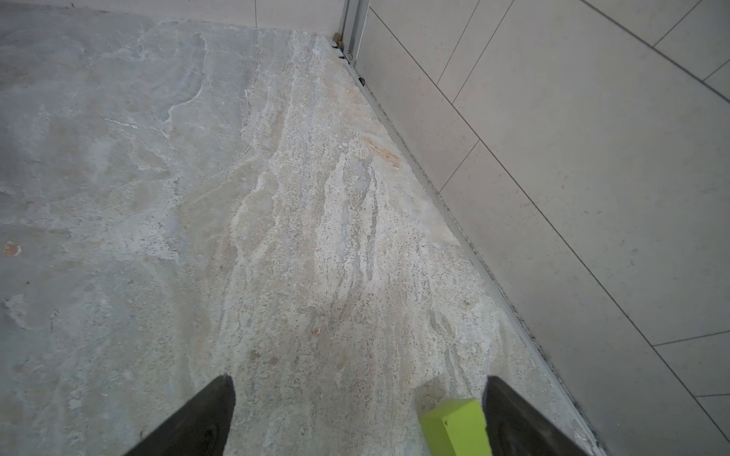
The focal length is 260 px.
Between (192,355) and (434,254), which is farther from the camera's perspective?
(434,254)

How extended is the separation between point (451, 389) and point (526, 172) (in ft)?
0.700

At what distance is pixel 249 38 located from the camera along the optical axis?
0.358m

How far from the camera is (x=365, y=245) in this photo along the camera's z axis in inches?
9.38

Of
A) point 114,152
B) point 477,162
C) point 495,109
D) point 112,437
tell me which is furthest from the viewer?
point 477,162

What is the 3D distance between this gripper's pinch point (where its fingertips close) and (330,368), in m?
0.092

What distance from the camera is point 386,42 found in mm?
397

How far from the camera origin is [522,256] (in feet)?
0.935

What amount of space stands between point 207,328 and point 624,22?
1.176 ft

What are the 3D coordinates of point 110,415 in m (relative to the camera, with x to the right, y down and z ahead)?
(-0.131, 0.087, 0.139)

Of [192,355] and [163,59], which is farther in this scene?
[163,59]

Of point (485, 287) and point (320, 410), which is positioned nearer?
point (320, 410)

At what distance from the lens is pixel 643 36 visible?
0.183m

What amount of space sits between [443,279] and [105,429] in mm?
251

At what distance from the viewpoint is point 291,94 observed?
12.64 inches

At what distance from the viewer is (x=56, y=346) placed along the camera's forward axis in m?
0.148

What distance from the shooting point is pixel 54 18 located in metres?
0.278

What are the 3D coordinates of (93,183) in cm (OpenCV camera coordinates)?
(-20.2, -4.6, 20.0)

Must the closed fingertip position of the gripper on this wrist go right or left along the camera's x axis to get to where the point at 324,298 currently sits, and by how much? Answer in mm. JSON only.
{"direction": "left", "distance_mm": 21}

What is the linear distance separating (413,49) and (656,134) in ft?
0.925

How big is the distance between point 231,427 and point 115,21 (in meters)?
0.431

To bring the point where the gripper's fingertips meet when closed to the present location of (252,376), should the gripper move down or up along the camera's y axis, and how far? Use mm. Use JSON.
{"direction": "down", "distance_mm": 29}

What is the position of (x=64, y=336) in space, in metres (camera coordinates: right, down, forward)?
(-0.170, 0.049, 0.150)

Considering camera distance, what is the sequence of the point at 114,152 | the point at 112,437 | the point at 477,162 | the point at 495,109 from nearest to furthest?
1. the point at 112,437
2. the point at 114,152
3. the point at 495,109
4. the point at 477,162

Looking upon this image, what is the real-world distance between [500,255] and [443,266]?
10.6 cm

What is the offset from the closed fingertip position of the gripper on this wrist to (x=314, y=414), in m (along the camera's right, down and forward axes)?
(-0.023, 0.051, 0.069)

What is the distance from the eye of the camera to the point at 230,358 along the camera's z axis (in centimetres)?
16.7
